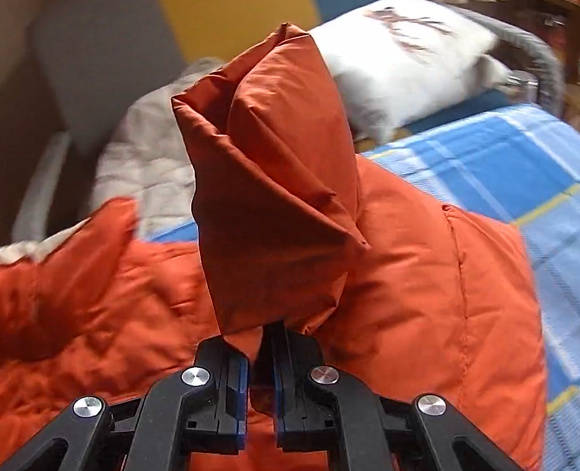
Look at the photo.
Along the viewing direction, how far away is the spot at pixel (475, 173)? No need to be exact.
Answer: 339 mm
What's the 3D distance the spot at pixel (152, 97) to the spot at pixel (1, 181)? No need to be exact.
Answer: 1041 mm
Which is further off, the spot at pixel (518, 19) or the spot at pixel (152, 97)?
Answer: the spot at pixel (518, 19)
Work out how far the spot at pixel (1, 181) is from the camera's viewpoint. No need to be exact.
Answer: 1116 mm
From the camera's point of view, is the spot at pixel (159, 309) more than 610 mm away? Yes or no?
Answer: no
What is the depth value of the spot at pixel (489, 82)? No need to be exact.
Answer: 644 mm
Find the distance between the spot at pixel (324, 400) and the camera. No need to be exact.
Answer: 74 mm
